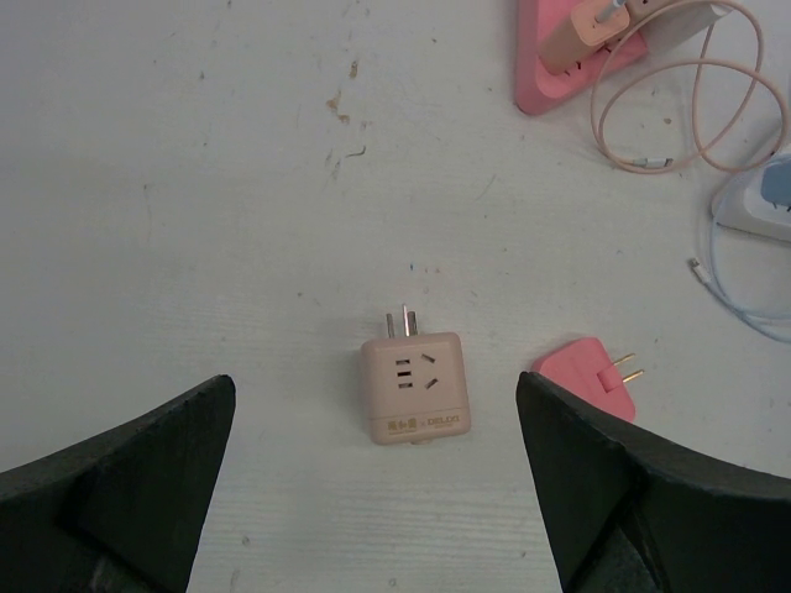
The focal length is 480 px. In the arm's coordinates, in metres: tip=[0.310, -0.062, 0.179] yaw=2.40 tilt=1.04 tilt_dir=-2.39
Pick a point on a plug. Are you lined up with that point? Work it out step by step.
Plug: at (413, 373)
Spot straight below the gripper: (353, 389)
Offset right in the picture: about 0.030 m
Offset up in the picture: about 0.007 m
Picture right, in the arm's axes = (cos(yaw), sin(yaw)) = (cos(2.40), sin(2.40)) = (-0.737, 0.675)
Picture up, in the arm's axes = (-sin(yaw), cos(yaw)) = (-0.675, -0.737)
Move = offset right * picture right + offset up * picture up = 0.030 * (-0.737, 0.675) + 0.007 * (-0.675, -0.737) = (-0.027, 0.015) m
New position = tip + move = (0.310, -0.062) + (-0.027, 0.015) = (0.283, -0.047) m
Distance to move = sqrt((-0.027)^2 + 0.015^2) = 0.031 m
Lined up (within 0.02 m)? 0.031 >= 0.02, so no
